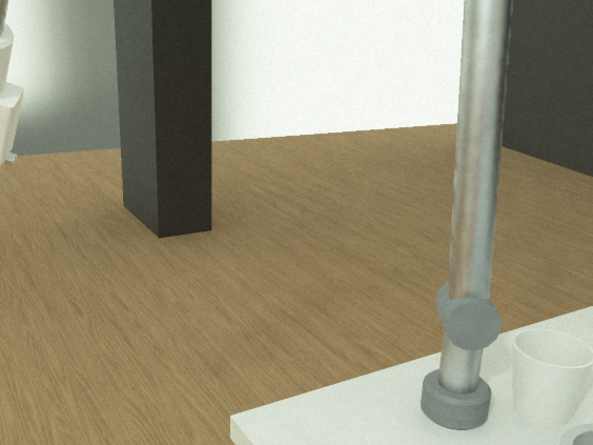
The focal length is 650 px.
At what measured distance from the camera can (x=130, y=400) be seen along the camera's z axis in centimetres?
172.5

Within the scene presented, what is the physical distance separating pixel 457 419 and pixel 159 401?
1.24 m

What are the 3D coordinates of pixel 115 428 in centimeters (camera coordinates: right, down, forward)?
(-44.9, 51.1, 160.8)

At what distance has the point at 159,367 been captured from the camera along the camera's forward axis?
1.89m

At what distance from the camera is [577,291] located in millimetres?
2531

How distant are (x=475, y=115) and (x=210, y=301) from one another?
6.067 ft

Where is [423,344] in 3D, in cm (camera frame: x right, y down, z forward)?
(40.4, 38.9, 208.1)

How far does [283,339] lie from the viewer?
2076mm

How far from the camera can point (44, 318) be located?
2144 mm

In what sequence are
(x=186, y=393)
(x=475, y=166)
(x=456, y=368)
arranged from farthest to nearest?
(x=186, y=393)
(x=456, y=368)
(x=475, y=166)

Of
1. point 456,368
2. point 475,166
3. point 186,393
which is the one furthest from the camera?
point 186,393

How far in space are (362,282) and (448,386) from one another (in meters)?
1.88

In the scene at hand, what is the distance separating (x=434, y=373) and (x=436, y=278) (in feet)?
6.45

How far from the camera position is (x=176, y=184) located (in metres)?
2.87

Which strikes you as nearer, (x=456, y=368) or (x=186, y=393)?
(x=456, y=368)

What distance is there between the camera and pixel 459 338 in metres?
0.62

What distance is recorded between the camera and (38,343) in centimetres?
198.7

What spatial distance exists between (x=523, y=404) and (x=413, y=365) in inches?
5.41

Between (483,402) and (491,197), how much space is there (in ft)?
0.68

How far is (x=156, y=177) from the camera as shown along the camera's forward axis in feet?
9.26

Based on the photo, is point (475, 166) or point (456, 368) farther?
point (456, 368)

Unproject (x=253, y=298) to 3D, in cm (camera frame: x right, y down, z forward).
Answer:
(-15.4, 27.4, 235.6)
